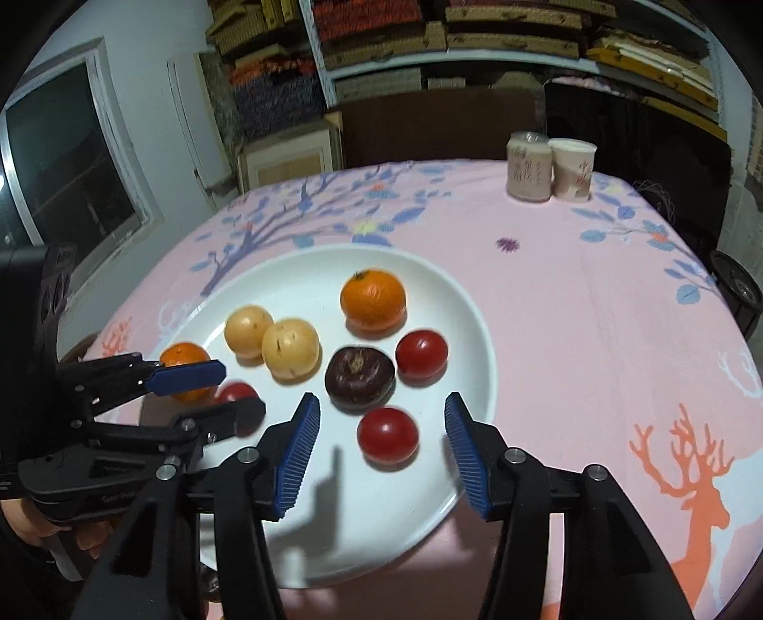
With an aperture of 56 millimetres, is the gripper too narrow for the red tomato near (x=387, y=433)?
No.
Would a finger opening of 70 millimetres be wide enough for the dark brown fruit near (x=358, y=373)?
Yes.
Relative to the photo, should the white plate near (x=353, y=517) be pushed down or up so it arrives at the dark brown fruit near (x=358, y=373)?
Up.
